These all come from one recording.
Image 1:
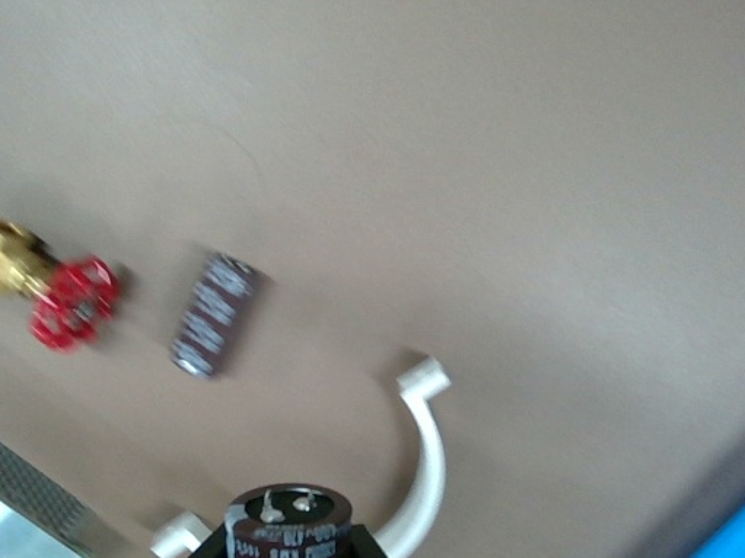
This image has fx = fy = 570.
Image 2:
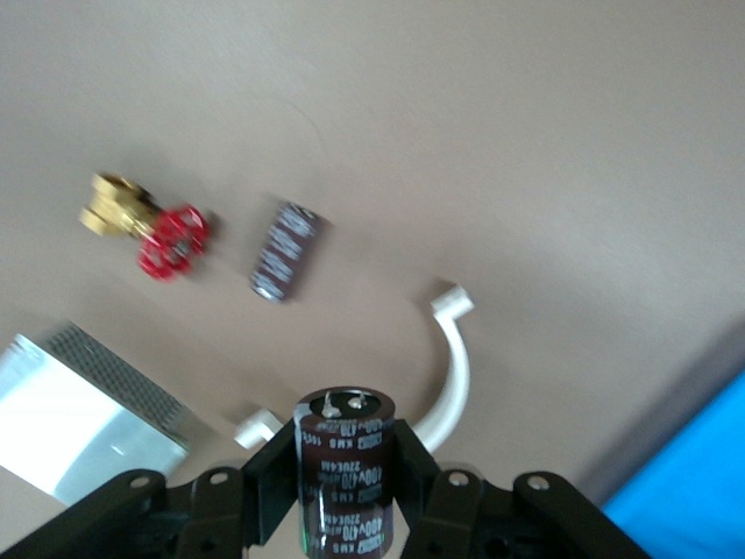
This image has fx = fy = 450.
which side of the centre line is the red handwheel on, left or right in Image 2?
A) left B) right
A
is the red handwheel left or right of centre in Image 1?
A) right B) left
B
